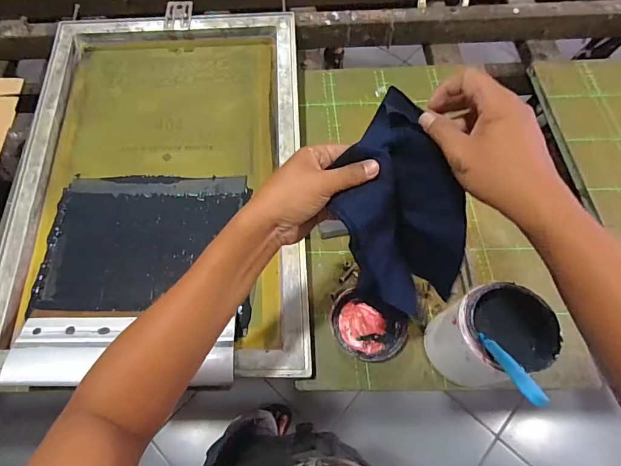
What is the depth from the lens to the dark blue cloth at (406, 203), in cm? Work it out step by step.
Opposite edges: (378, 107), (448, 300)
Real span across the line of sight ≈ 21.0 cm
Span in pixels = √((448 - 378)² + (300 - 107)²) = 205 px
Focal length ≈ 400 px
Depth = focal length × real span / span in pixels = 400 × 21.0 / 205 = 41.0 cm
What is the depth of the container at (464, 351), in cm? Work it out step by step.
Opposite edges: (423, 335), (562, 335)
Real span across the line of sight ≈ 17.2 cm
Span in pixels = 562 - 423 = 139 px
Depth = focal length × real span / span in pixels = 400 × 17.2 / 139 = 49.5 cm
